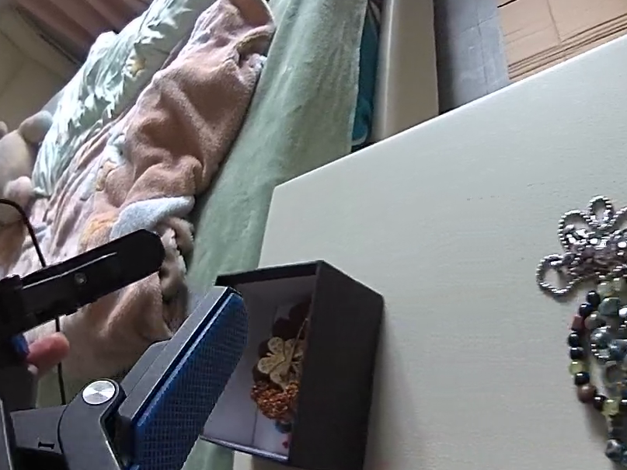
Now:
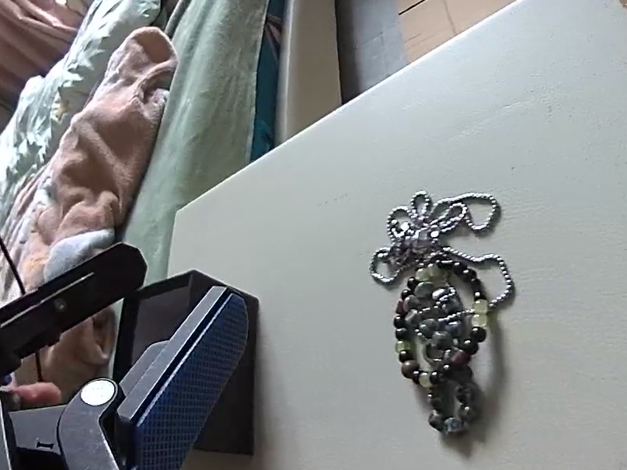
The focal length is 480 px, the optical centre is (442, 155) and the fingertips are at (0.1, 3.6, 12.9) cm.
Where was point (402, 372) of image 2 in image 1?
[578, 396]
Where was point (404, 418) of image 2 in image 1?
[570, 446]
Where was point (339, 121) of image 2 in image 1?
[487, 110]
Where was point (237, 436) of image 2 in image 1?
[342, 453]
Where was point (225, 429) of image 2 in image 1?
[326, 443]
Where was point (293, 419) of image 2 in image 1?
[421, 437]
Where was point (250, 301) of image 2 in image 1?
[373, 298]
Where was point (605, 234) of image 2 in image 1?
out of view
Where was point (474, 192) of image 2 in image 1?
out of view
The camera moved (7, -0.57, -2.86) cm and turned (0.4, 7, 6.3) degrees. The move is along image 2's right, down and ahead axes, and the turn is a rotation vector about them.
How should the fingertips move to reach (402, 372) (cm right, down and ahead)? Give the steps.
Match in image 1: (578, 396)
Lens distortion: too large to triangulate
Estimated depth ~ 22.6 cm
Right of the camera ~ -2.0 cm
Down from the camera ~ 11.1 cm
Offset = (right, down, depth) - fingertips = (-2.0, 11.1, 22.6) - (0.1, 3.6, 12.9) = (-2.1, 7.5, 9.7) cm
Between the fingers? no
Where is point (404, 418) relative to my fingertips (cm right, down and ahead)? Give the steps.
Match in image 1: (570, 446)
Lens distortion: too large to triangulate
Estimated depth ~ 22.0 cm
Right of the camera ~ -2.0 cm
Down from the camera ~ 13.5 cm
Offset = (right, down, depth) - fingertips = (-2.0, 13.5, 22.0) - (0.1, 3.6, 12.9) = (-2.1, 9.9, 9.1) cm
Between the fingers? no
